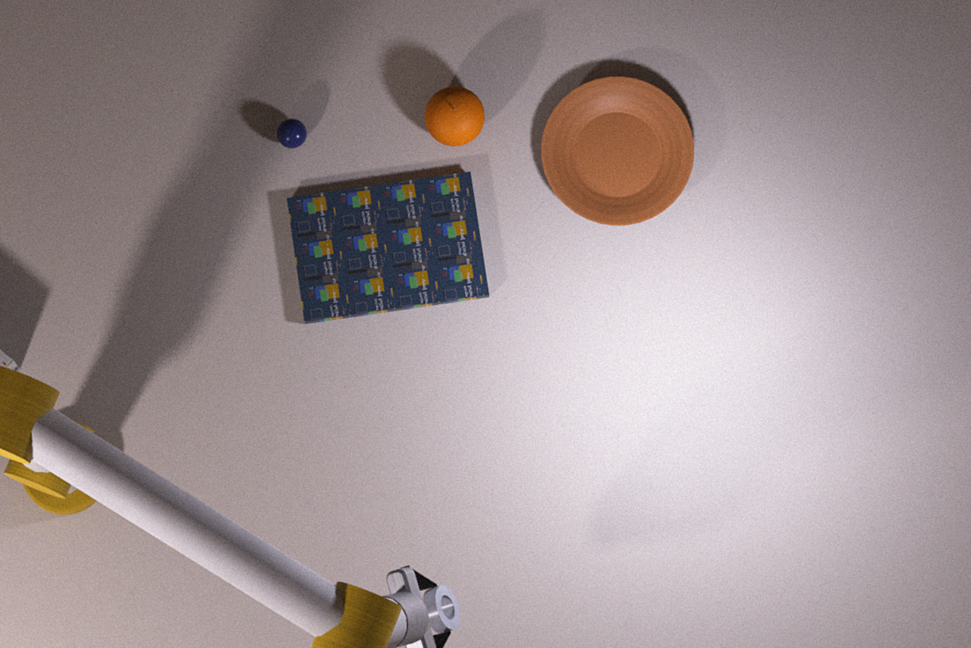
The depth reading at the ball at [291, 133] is 4.65 metres.
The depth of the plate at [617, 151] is 4.69 metres.
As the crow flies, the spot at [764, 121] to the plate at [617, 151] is 0.20 metres.
